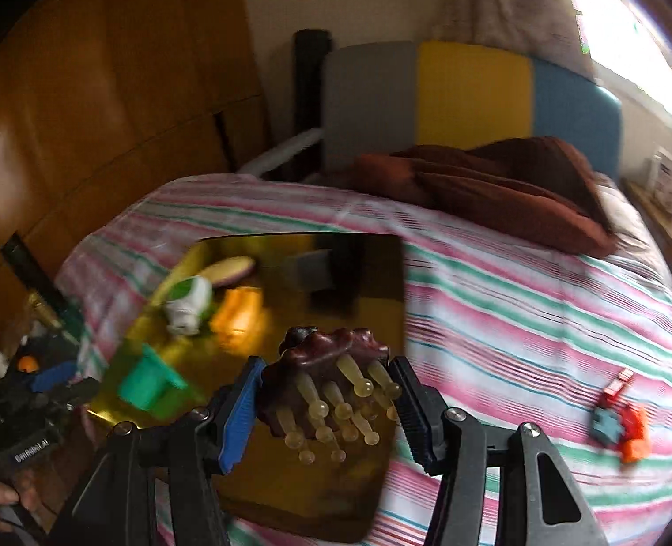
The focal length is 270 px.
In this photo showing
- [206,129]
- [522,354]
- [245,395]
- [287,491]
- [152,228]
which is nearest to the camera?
[245,395]

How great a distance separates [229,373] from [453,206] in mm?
391

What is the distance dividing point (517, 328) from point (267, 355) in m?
0.27

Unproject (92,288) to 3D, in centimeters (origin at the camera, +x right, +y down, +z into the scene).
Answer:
(-49.8, 2.2, 39.0)

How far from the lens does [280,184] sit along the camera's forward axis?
559 millimetres

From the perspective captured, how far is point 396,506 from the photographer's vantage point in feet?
0.46

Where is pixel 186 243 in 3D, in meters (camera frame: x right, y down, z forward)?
(-0.272, -0.058, 0.443)

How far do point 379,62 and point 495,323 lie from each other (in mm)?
924

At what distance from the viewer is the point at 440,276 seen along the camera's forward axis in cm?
30.2

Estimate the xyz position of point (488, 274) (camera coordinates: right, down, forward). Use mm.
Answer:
(194, -1, 305)

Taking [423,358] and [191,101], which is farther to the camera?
[191,101]

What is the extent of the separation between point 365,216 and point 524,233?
25.6 centimetres

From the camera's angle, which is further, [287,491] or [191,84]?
[191,84]

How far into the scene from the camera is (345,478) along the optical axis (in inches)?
6.38

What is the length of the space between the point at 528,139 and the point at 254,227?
0.60 meters

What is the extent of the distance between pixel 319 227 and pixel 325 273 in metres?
0.15

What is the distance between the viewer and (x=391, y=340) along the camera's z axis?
251 mm

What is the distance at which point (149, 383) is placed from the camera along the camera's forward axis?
0.654 ft

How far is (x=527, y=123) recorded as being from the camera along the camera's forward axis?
1.949 ft

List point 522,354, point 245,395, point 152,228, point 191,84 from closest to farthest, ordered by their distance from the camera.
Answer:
1. point 245,395
2. point 522,354
3. point 152,228
4. point 191,84

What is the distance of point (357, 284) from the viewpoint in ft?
1.01

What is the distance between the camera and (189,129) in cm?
92.6

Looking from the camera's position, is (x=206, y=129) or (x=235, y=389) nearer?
(x=235, y=389)
